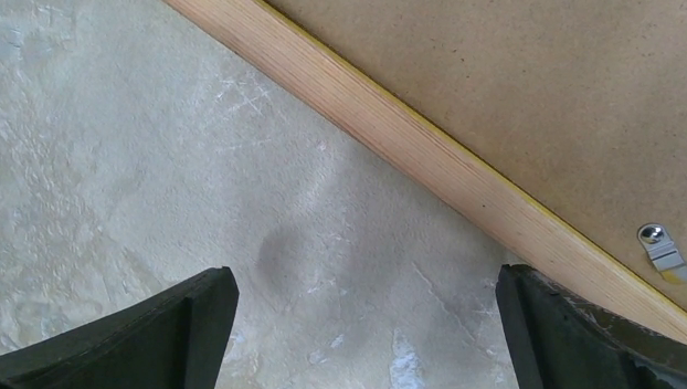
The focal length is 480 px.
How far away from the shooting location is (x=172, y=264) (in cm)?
17.5

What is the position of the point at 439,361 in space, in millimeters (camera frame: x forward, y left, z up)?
(166, -34, -60)

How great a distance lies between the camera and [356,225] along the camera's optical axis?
0.518 feet

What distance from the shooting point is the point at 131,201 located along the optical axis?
17.1cm

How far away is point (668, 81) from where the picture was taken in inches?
4.70

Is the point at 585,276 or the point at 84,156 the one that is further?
the point at 84,156

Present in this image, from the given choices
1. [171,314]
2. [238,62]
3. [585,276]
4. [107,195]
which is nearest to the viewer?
[171,314]

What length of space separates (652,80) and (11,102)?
200 millimetres

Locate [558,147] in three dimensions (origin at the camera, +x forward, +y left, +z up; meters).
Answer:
(0.129, -0.061, 0.013)

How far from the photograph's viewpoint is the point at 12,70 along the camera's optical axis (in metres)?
0.17

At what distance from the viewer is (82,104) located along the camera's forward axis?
0.541 ft

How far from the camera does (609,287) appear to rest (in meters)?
0.13

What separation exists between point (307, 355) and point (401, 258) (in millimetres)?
53

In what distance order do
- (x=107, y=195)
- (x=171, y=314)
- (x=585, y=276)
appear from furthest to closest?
(x=107, y=195) > (x=585, y=276) > (x=171, y=314)

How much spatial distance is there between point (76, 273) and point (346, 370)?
0.10 meters

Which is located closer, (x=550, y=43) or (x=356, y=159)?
(x=550, y=43)

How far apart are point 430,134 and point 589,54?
49mm

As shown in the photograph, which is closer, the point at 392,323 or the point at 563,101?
the point at 563,101

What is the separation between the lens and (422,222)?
0.502 ft

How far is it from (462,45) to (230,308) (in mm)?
103

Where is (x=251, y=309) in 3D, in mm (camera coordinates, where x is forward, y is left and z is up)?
(175, 33, -42)

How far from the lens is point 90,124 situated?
0.17 m

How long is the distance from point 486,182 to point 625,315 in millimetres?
59
